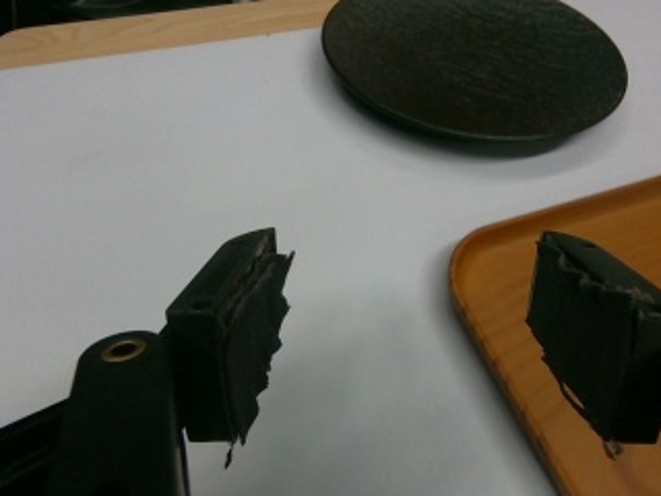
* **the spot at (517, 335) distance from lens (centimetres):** 19.2
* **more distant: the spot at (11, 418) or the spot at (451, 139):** spot at (451, 139)
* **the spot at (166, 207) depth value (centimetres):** 24.3
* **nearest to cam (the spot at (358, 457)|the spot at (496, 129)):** spot at (358, 457)
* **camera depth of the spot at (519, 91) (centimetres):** 28.4
